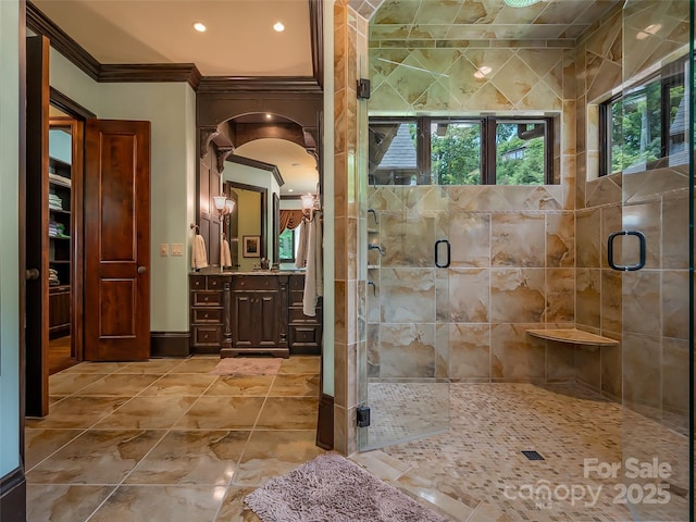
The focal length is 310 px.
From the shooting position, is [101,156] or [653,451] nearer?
[653,451]

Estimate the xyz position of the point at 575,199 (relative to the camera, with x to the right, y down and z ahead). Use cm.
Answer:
(190, -51, 259)

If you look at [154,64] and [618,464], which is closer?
[618,464]

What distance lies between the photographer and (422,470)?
1460mm

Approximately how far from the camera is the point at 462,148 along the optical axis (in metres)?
2.72

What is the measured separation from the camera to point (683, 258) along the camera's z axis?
143cm

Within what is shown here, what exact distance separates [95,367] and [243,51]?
10.7 ft

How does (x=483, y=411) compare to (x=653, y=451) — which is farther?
(x=483, y=411)

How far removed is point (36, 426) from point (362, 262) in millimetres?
2172

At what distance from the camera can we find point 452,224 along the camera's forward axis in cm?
265

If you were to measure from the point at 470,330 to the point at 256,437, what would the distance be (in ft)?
6.01

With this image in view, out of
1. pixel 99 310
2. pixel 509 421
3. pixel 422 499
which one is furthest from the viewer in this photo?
pixel 99 310

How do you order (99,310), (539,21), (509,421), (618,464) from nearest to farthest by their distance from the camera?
(618,464) < (509,421) < (539,21) < (99,310)

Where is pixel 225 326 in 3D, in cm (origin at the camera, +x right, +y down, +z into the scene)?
(-127, 68, 323)

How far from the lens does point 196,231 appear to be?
11.1 feet

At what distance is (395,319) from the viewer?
251 cm

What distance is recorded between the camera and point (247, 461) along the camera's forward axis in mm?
1521

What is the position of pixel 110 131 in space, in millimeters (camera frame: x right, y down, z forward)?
(-2323, -1270, 3035)

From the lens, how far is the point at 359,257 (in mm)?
1613

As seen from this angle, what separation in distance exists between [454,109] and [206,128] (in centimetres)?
260

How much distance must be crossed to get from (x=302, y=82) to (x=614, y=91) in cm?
279

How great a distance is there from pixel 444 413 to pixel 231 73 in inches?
149

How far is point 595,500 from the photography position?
1.30 meters
